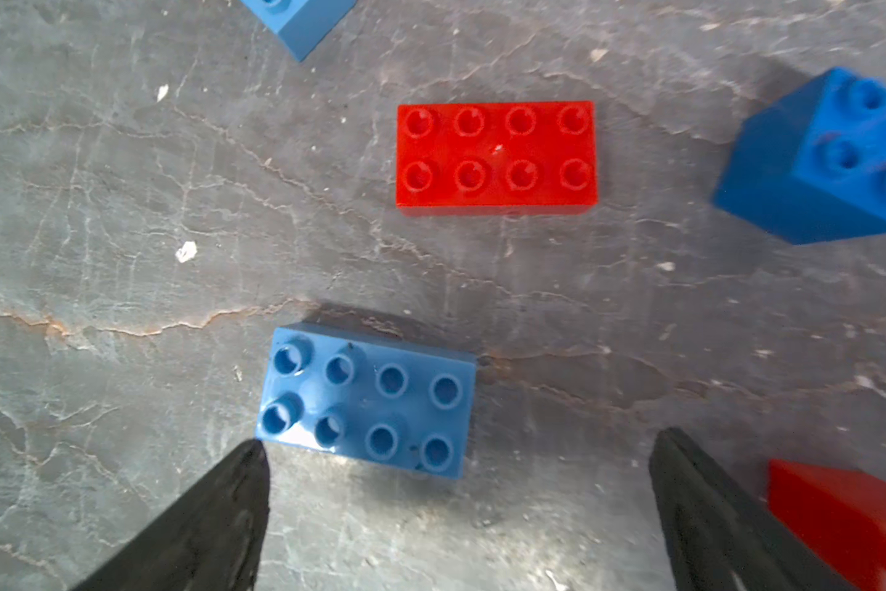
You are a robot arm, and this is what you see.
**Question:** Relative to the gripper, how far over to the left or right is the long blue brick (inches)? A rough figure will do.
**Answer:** 1 to the left

